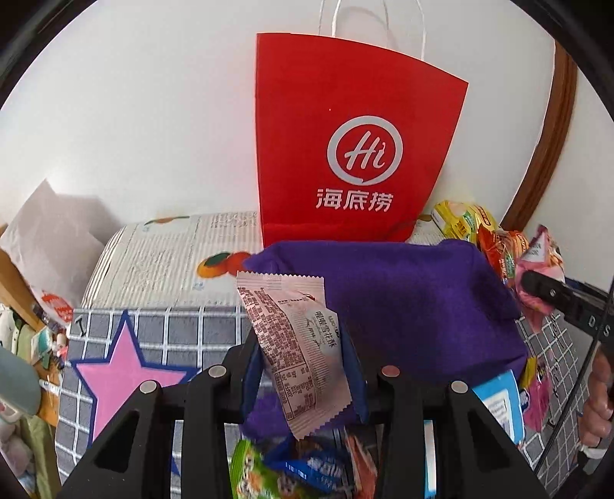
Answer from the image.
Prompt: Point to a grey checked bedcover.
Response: 184,326

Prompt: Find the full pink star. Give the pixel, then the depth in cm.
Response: 123,380, 17.9 cm

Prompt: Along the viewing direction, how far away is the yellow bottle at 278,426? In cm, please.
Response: No yellow bottle in view, so I can't say.

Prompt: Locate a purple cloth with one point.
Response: 403,299

